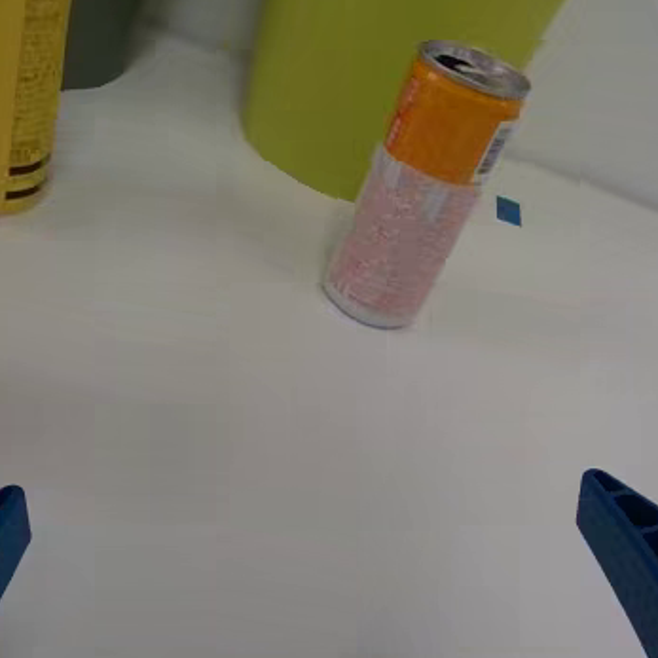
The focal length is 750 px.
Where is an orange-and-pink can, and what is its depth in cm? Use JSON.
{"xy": [450, 120], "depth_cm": 31.0}
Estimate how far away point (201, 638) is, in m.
0.227
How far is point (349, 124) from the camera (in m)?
0.445
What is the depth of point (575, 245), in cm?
52.9
